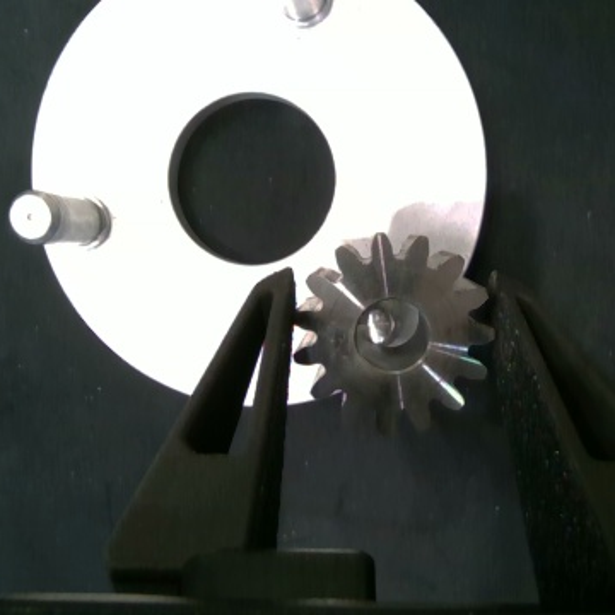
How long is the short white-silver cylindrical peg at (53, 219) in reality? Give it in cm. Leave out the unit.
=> 2.9
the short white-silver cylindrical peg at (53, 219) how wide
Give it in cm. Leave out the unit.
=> 1.2
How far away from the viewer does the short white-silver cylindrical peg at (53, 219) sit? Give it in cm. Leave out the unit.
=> 14.6
